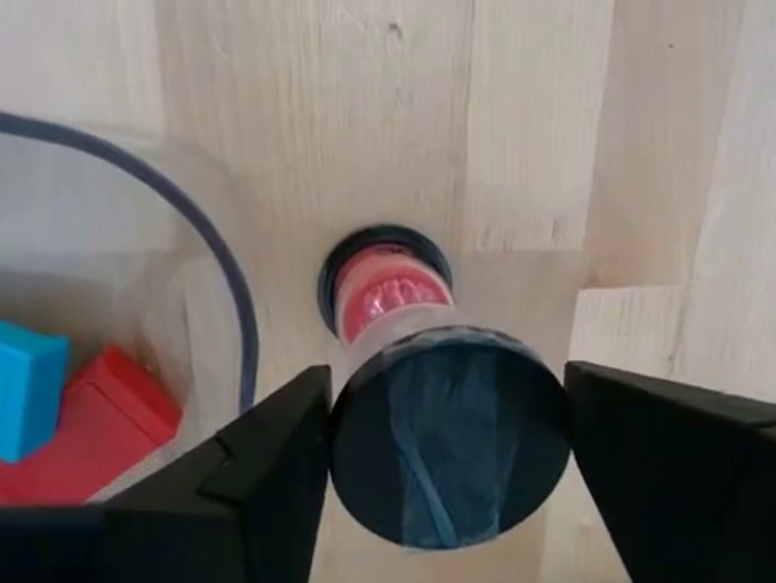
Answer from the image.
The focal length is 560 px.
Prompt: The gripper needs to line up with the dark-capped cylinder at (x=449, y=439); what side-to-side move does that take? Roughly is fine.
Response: left 2 millimeters

